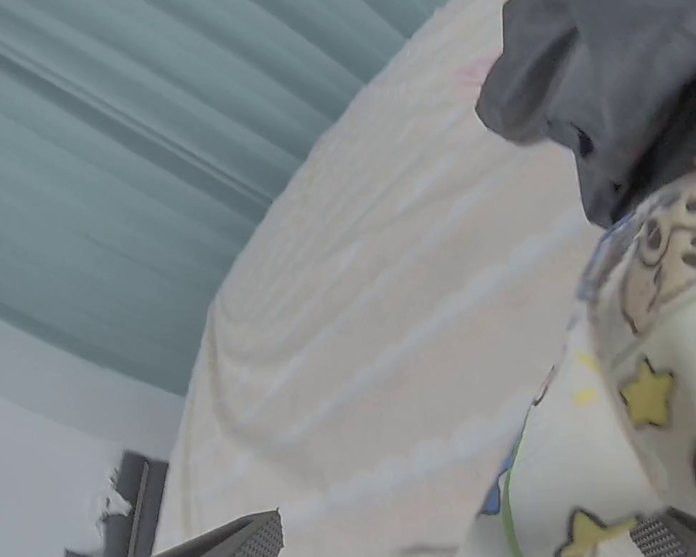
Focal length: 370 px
Q1. How far does the camera sit from the spot at pixel x=476, y=94?
A1. 326mm

Q2. What's the depth to the spot at pixel x=245, y=179?
A2. 1435mm

Q3. The spot at pixel x=481, y=426 from the spot at pixel x=245, y=179, distance?
A3. 1433mm

Q4. Of the spot at pixel x=214, y=161 and the spot at pixel x=484, y=352, which has the smaller depth?
A4. The spot at pixel x=484, y=352

Q5. Can you estimate how far the spot at pixel x=658, y=153 is from the spot at pixel x=214, y=161?
A5. 1478mm

Q6. Please tell me the depth of the spot at pixel x=481, y=426 as seen from the camera.
A6. 148mm

Q7. From the camera's point of view, is the spot at pixel x=658, y=153 or the spot at pixel x=532, y=86 farther away?
A7. The spot at pixel x=532, y=86

